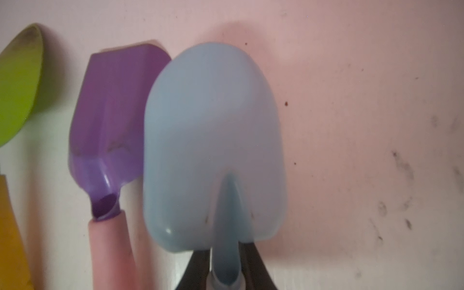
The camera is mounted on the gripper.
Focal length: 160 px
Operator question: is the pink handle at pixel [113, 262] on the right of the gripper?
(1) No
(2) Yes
1
